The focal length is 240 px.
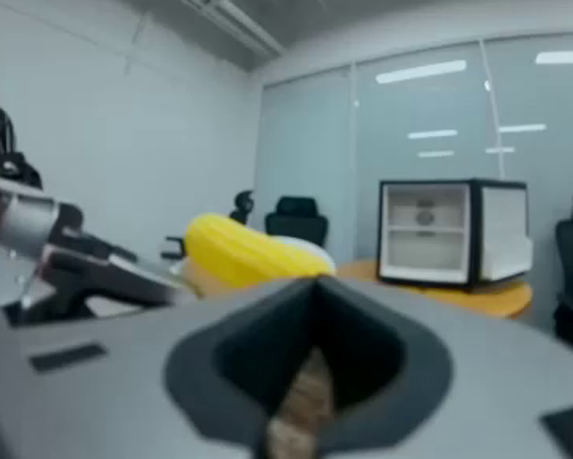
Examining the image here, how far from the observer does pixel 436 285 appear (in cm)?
91.0

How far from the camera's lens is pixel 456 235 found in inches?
39.20

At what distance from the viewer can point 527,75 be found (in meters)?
0.891

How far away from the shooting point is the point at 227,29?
70.43 inches

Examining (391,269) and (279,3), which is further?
(279,3)

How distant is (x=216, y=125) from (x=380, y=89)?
1630 millimetres

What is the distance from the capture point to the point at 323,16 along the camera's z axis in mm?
1795

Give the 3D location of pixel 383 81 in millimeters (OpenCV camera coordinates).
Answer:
(769, -1143, 1533)

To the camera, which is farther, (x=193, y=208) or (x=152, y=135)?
(x=193, y=208)

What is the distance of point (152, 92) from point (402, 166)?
2.151m

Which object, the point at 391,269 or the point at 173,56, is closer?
the point at 391,269

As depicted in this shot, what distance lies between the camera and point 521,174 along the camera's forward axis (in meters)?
1.054

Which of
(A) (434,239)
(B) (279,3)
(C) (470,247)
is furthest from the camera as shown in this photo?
(B) (279,3)

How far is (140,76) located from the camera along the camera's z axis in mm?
1604

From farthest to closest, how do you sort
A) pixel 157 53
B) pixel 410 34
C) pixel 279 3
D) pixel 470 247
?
1. pixel 279 3
2. pixel 157 53
3. pixel 410 34
4. pixel 470 247

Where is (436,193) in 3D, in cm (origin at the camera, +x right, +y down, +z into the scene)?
(73.2, -14.4, 103.5)

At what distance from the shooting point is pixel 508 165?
1.093 metres

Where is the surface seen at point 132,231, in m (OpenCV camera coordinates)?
(-1.212, 0.069, 1.779)

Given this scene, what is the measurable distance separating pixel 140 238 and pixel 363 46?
2484 mm

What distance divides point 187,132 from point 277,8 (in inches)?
78.51

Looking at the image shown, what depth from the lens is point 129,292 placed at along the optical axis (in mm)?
142

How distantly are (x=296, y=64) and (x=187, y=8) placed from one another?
1.356 metres

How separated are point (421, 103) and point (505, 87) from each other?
2.022 feet
